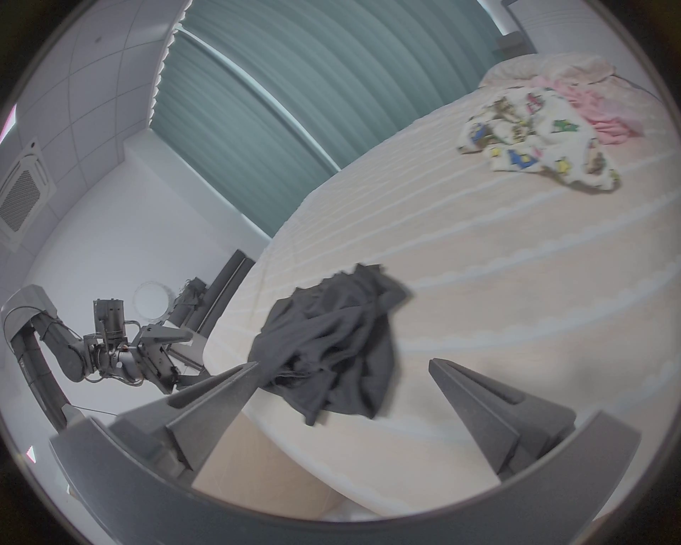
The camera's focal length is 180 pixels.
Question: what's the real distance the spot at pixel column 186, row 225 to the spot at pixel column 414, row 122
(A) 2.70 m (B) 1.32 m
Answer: (A) 2.70 m

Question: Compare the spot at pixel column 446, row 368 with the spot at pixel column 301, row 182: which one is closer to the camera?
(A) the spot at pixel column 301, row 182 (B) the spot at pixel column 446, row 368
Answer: (B) the spot at pixel column 446, row 368

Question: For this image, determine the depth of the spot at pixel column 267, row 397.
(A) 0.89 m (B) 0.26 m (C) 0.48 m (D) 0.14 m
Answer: (B) 0.26 m

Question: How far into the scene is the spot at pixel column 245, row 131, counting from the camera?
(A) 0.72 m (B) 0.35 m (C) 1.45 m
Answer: (C) 1.45 m

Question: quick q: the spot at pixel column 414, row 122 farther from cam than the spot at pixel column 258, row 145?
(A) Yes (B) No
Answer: (B) No

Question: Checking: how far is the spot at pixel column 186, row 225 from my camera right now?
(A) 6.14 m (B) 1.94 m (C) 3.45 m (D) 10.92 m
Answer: (B) 1.94 m

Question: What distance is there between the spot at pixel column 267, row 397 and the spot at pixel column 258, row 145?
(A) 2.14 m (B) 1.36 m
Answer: (A) 2.14 m

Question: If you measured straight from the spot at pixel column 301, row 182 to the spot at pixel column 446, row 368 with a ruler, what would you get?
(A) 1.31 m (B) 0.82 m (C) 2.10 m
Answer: (C) 2.10 m

